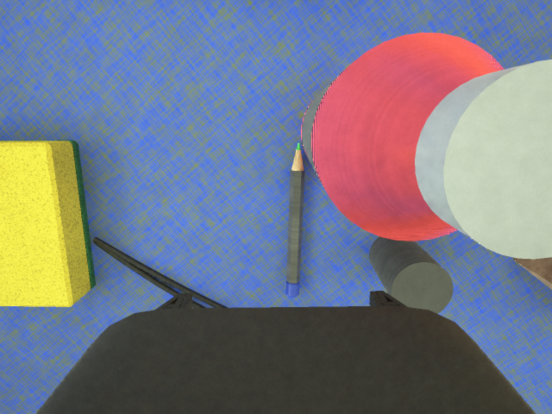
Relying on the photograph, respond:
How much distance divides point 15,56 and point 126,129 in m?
0.080

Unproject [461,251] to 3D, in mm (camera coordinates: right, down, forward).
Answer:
(126, 30, 249)

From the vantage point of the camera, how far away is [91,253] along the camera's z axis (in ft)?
0.842

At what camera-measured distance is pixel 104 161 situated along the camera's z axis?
243 mm

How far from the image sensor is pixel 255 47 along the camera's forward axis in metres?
0.224

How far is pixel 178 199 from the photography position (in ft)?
0.810

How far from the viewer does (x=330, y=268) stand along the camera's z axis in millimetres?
255

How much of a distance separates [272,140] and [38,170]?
0.460 feet

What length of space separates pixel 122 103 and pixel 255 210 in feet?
0.359

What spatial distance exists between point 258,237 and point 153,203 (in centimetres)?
7.4

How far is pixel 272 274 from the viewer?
0.843 ft

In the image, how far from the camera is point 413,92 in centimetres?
7.9

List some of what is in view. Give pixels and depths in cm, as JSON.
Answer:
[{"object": "sponge", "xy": [43, 225], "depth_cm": 22.1}, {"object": "pencil", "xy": [295, 225], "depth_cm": 23.9}, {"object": "bottle", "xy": [458, 146], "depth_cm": 5.5}, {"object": "cylinder", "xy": [410, 274], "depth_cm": 19.5}]

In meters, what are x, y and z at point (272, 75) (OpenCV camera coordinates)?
(-0.002, -0.082, 0.227)

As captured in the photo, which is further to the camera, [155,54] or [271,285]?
[271,285]

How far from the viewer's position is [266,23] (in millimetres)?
220
